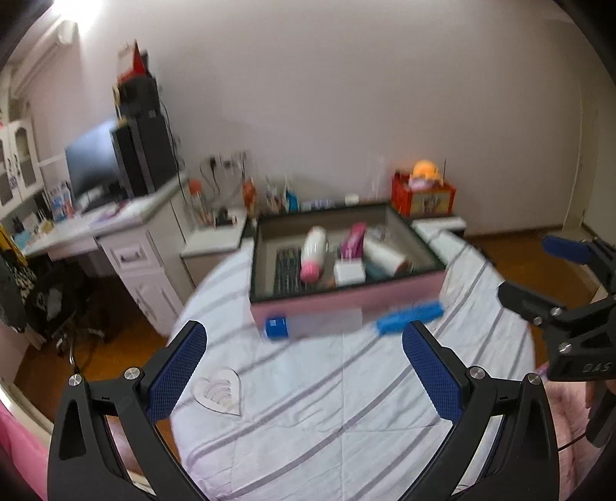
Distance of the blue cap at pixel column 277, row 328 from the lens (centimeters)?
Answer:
About 29.4 cm.
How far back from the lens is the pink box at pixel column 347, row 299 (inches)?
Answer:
About 11.9 in.
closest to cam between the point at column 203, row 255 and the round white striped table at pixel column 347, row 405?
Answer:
The round white striped table at pixel column 347, row 405.
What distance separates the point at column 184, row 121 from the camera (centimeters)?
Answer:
About 100.2 cm.
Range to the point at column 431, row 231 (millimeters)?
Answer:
About 464 mm.
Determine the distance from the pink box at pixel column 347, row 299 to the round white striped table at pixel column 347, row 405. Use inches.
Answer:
About 5.4 in.
